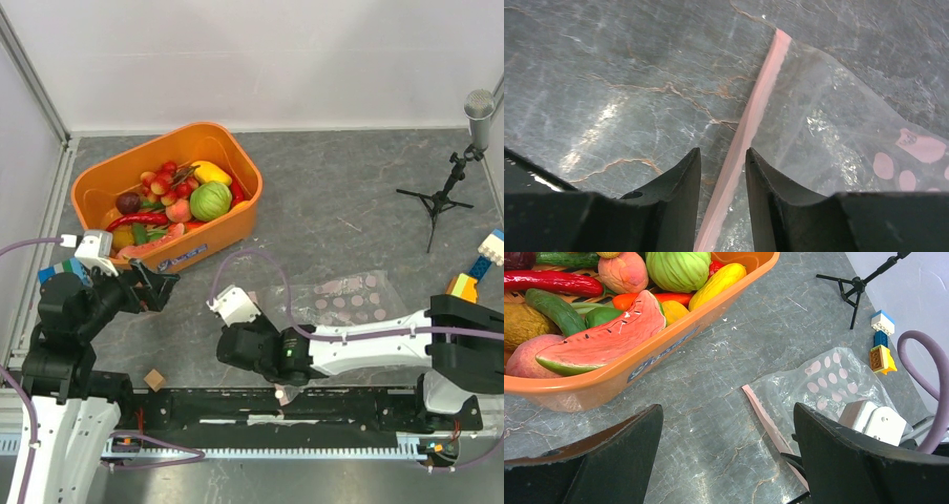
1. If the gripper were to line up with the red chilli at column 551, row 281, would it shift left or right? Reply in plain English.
Should be left.
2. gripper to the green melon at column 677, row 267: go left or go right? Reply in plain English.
I'm going with left.
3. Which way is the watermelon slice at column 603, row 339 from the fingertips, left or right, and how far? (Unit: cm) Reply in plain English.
Estimate: 12.5 centimetres to the left.
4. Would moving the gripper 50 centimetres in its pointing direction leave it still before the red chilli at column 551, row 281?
No
